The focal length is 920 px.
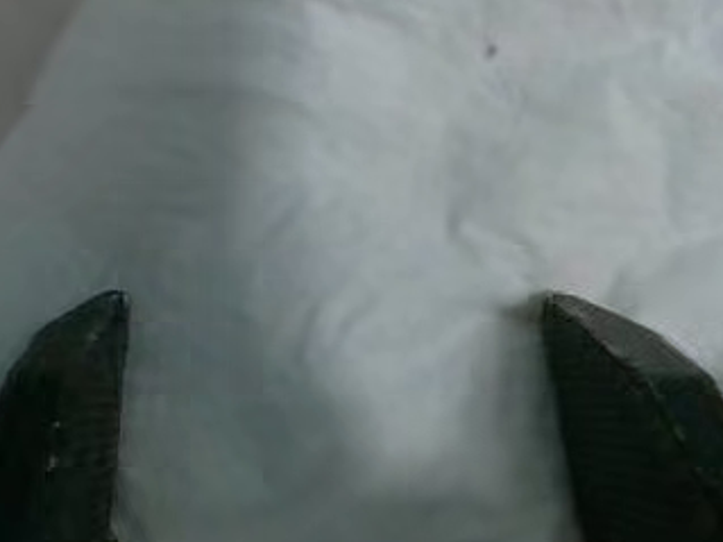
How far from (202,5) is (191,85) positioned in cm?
1.2

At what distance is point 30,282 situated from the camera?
11.2cm

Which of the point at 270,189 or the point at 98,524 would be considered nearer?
the point at 98,524

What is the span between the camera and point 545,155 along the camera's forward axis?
0.117m

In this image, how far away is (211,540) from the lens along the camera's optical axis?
100 mm

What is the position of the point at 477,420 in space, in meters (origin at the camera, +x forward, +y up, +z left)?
(0.104, -0.016, -0.012)

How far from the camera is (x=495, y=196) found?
0.115m

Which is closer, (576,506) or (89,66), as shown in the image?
(576,506)

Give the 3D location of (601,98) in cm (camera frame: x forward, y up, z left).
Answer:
(11.9, 2.2, -3.0)

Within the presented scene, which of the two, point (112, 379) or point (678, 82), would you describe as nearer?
point (112, 379)

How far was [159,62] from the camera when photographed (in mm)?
118

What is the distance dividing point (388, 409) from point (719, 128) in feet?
0.187

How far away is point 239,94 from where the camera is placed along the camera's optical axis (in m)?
0.114

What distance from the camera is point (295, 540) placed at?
0.097m

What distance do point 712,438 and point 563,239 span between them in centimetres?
3.8

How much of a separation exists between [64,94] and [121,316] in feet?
0.111

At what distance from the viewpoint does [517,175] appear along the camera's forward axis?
116mm

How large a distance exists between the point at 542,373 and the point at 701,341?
0.073 ft

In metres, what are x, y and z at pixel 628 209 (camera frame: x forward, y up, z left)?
(0.118, 0.008, -0.033)

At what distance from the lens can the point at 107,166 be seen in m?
0.115
